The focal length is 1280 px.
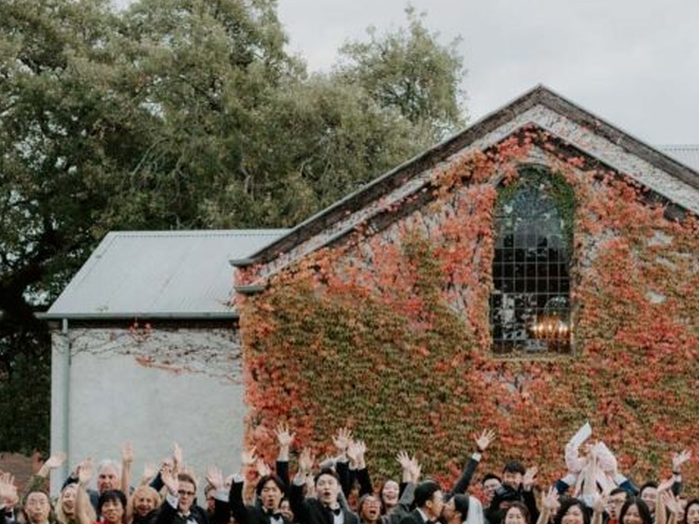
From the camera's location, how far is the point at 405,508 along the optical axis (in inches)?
503

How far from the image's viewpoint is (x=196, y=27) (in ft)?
117

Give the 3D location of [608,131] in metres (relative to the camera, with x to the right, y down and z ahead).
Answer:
(4.28, -2.15, 20.85)

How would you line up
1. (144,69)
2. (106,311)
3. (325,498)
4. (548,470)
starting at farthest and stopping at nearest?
1. (144,69)
2. (106,311)
3. (548,470)
4. (325,498)

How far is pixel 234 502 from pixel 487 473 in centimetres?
949

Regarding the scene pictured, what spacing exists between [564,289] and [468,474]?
8049 millimetres

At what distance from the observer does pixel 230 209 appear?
110 feet

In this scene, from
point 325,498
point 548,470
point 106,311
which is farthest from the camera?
point 106,311

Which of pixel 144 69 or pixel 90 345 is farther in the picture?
pixel 144 69

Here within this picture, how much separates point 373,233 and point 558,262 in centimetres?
315

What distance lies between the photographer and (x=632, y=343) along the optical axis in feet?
67.1

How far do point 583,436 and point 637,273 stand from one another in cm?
591

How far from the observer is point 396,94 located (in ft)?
140

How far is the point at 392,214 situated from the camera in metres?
21.4

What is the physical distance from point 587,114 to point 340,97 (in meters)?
14.8

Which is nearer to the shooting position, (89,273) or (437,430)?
(437,430)

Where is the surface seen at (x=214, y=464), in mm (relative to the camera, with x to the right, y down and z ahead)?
(-2435, 3663, 23399)

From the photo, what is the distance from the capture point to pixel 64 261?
34.0 m

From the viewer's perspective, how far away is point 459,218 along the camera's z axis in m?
21.2

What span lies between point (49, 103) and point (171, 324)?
11.5 metres

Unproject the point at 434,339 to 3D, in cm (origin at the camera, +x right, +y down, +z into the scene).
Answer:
(141, 127, 2100)

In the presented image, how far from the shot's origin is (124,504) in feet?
38.0

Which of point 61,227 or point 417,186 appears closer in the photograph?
point 417,186
